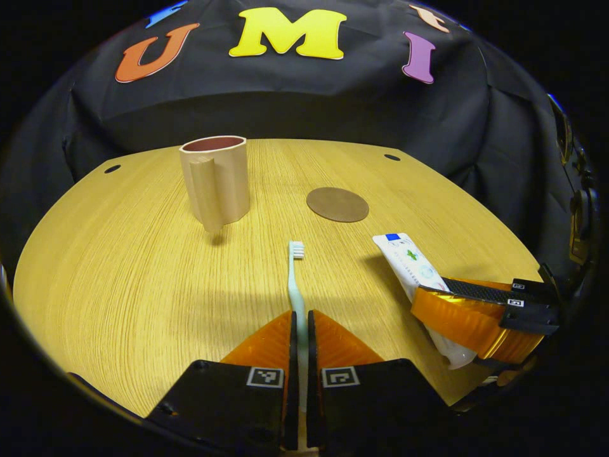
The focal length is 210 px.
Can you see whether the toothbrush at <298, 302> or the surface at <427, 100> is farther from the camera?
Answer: The more distant is the surface at <427, 100>.
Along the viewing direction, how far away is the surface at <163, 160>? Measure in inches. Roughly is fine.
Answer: It's roughly 15in from the lens.
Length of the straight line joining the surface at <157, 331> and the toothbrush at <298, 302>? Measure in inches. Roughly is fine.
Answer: Straight line: 5in.
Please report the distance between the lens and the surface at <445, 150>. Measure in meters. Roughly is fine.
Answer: Around 0.55m.
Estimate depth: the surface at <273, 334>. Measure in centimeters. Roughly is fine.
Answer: 10cm or so.
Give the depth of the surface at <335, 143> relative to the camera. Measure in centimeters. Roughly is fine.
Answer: 57cm from the camera.
